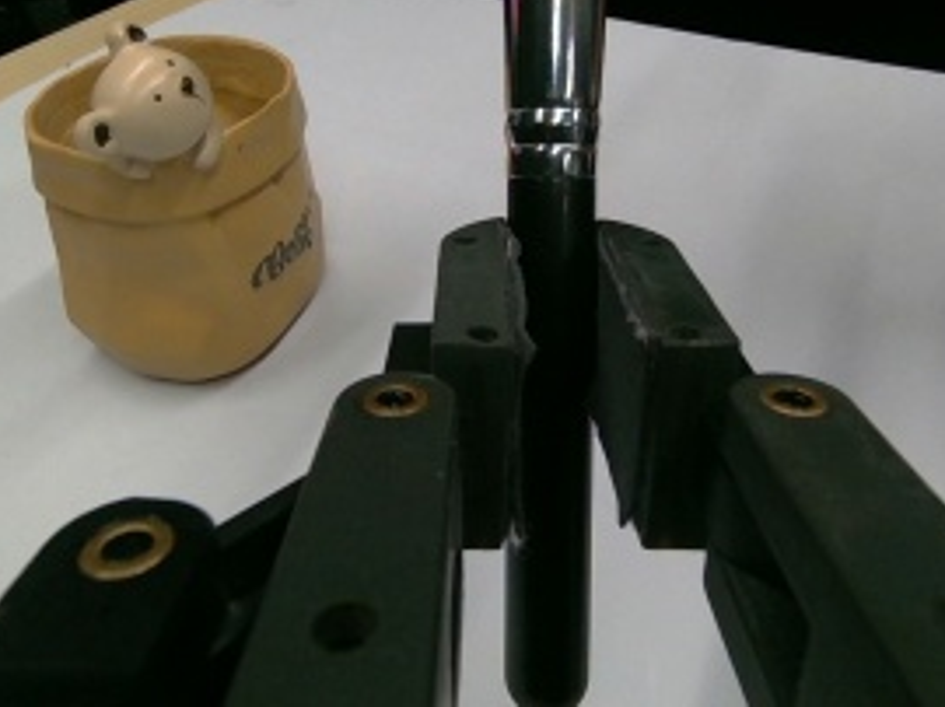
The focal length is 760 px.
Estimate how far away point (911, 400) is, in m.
0.235
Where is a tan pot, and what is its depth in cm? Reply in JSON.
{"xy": [187, 243], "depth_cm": 20.3}
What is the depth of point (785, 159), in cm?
34.0
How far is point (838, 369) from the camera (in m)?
0.244
